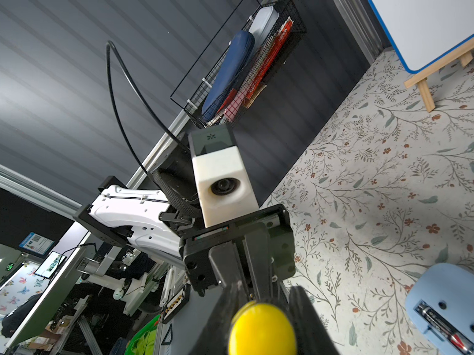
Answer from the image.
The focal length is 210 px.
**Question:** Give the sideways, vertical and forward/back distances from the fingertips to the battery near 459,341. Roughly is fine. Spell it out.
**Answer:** twenty-one centimetres right, sixteen centimetres down, six centimetres forward

